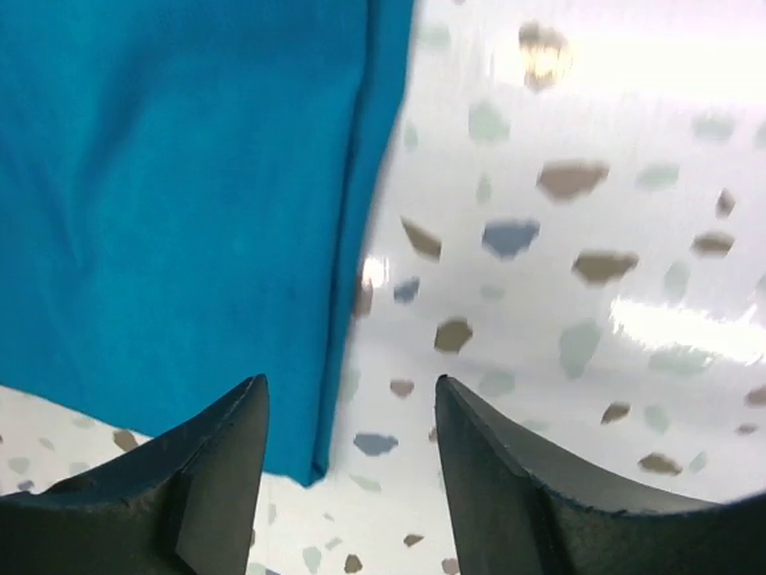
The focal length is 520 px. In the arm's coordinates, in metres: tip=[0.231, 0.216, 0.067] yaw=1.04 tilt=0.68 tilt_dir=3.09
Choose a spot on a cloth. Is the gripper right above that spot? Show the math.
Cloth: pixel (173, 156)
Going straight down, the gripper lands at: (407, 332)
Gap right in the image ~ -0.096 m
Gap up in the image ~ 0.067 m
Image right, in the arm's axes = (cos(yaw), sin(yaw)) = (cos(1.04), sin(1.04)) = (0.506, 0.862)
Image up, in the arm's axes = (-sin(yaw), cos(yaw)) = (-0.862, 0.506)
Move = gap right * image right + gap up * image up = -0.096 * (0.506, 0.862) + 0.067 * (-0.862, 0.506) = (-0.106, -0.049) m
Goal = tip + move = (0.231, 0.216) + (-0.106, -0.049) = (0.125, 0.167) m
Length of the move = sqrt((-0.106)**2 + (-0.049)**2) = 0.117 m
Lined up (within 0.02 m)? 0.117 >= 0.02, so no
